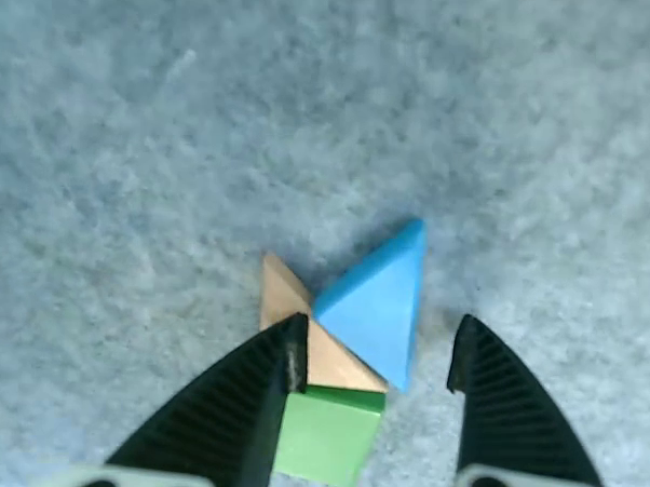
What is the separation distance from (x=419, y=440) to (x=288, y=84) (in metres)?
0.107

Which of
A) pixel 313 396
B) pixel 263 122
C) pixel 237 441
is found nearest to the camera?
pixel 237 441

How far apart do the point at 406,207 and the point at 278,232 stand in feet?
0.102

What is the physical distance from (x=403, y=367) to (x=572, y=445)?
45mm

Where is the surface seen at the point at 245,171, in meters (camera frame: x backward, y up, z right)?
(-0.111, 0.016, -0.018)

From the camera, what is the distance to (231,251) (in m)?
0.121

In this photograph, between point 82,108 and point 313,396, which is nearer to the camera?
point 82,108

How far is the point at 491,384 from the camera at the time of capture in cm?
9.6

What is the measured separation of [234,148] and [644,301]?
10.2 centimetres

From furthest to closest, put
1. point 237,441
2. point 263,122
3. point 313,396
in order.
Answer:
point 313,396 → point 263,122 → point 237,441

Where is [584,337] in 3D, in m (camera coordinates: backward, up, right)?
(-0.120, -0.023, 0.065)

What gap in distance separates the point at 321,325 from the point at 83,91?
74mm

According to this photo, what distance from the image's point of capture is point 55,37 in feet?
0.335

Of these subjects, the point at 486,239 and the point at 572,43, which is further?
the point at 486,239

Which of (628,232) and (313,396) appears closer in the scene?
(628,232)

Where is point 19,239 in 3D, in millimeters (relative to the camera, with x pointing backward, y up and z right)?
(-128, 1, -78)

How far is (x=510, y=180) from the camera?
103 millimetres

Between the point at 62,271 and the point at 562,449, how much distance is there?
12.3 cm

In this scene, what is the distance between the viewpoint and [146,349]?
0.463 ft

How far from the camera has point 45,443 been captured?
0.165 metres

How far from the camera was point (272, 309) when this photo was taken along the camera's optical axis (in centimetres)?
12.3

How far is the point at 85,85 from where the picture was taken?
0.349 ft

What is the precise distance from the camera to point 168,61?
10.1cm
